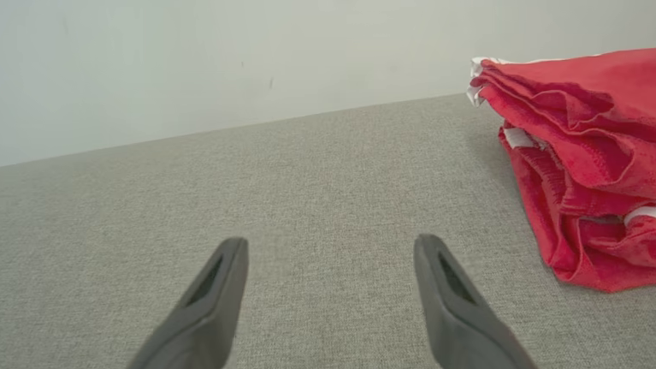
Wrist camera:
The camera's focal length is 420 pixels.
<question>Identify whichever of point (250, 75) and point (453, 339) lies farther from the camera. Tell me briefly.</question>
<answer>Ranking point (250, 75) and point (453, 339) by depth, the farther comes out as point (250, 75).</answer>
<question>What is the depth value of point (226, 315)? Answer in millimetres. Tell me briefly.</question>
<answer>The camera is separated from point (226, 315) by 88mm.</answer>
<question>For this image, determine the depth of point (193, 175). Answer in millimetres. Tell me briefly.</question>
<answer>Seen from the camera, point (193, 175) lies at a depth of 370mm.</answer>
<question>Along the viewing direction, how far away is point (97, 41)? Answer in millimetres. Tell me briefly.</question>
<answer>The z-distance from the camera to point (97, 41) is 638mm.</answer>
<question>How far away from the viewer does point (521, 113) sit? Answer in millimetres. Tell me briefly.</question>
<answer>From the lens, point (521, 113) is about 239mm away.</answer>
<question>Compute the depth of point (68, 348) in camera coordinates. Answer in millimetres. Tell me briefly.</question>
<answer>Looking through the camera, point (68, 348) is about 225mm away.</answer>
